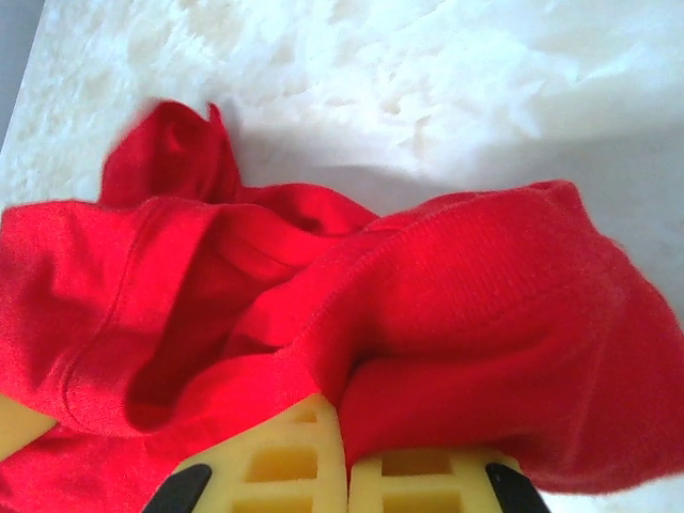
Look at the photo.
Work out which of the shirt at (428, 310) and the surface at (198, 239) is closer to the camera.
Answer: The shirt at (428, 310)
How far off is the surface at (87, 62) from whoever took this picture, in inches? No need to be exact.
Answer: 17in
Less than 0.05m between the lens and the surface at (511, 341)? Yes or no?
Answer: No
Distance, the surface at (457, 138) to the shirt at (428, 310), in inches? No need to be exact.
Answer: 6in
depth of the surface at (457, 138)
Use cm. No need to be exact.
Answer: 19cm
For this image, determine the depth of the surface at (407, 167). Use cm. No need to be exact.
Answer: 20cm
